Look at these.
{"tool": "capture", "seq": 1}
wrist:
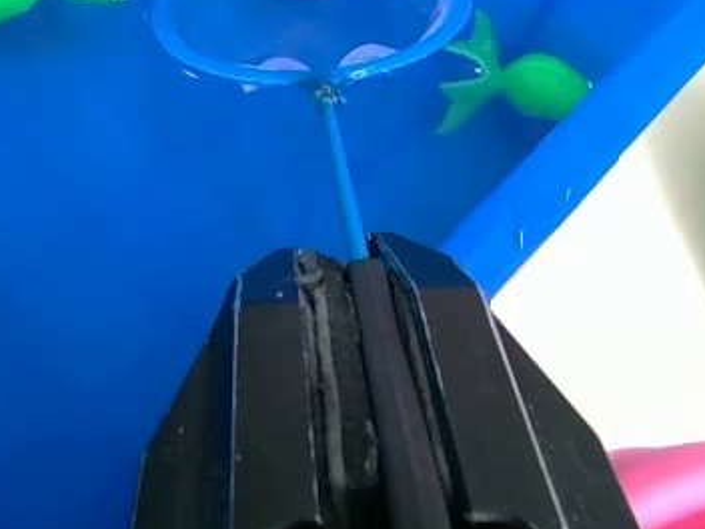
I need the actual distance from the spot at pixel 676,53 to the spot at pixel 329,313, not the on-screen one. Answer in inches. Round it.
4
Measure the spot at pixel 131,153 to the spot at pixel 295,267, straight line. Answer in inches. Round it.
5
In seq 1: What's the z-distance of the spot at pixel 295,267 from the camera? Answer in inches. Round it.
3
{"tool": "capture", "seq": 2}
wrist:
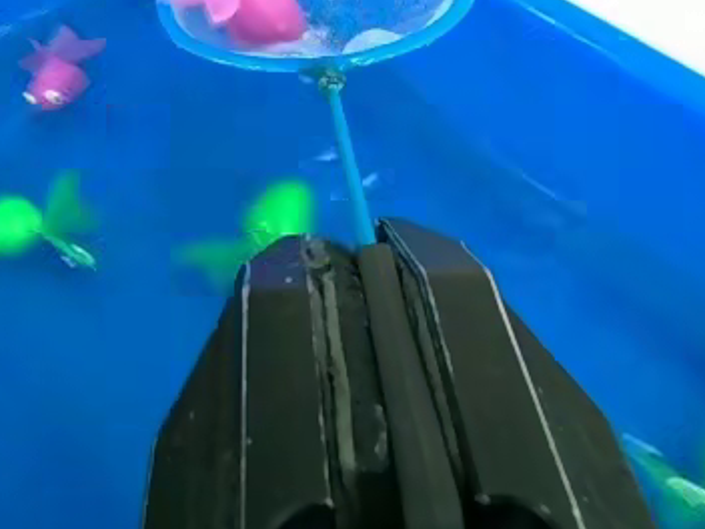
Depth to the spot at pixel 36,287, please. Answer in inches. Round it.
9
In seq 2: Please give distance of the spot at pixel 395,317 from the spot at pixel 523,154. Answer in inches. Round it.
6
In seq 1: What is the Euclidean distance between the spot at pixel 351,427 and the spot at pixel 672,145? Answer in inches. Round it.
8
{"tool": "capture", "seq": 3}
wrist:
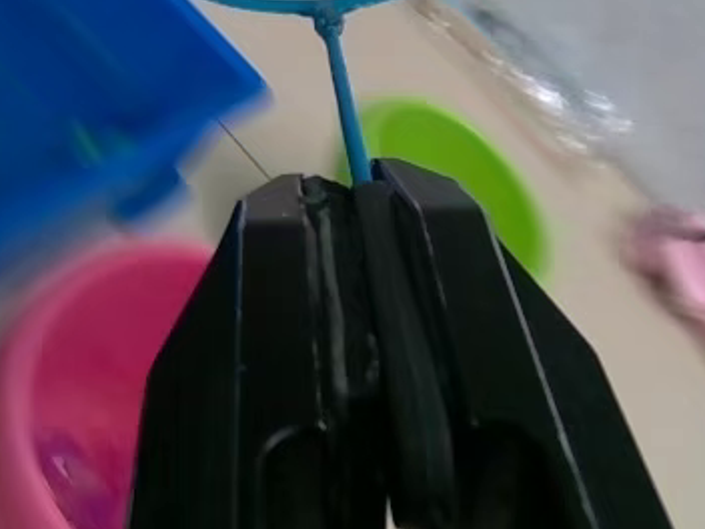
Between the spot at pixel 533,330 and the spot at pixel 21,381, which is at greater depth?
spot at pixel 21,381
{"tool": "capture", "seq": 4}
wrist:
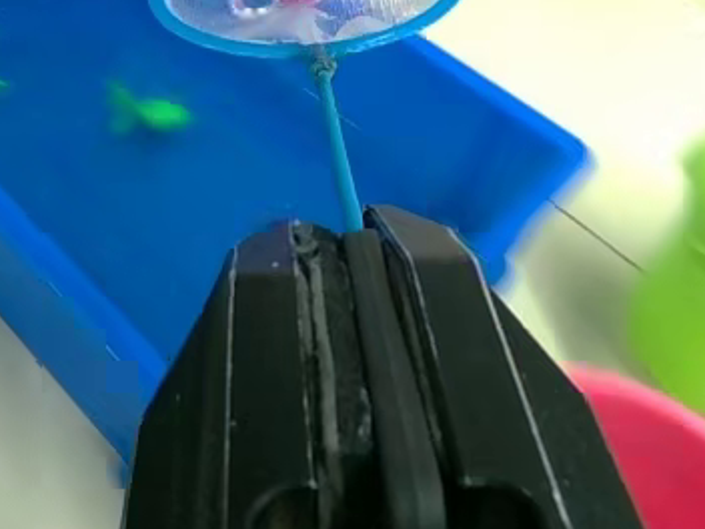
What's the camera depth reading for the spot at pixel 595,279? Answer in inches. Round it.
13
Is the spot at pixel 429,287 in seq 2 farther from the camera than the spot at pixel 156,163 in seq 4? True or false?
false
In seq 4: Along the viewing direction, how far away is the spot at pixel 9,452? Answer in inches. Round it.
10
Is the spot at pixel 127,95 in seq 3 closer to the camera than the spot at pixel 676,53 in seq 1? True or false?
false
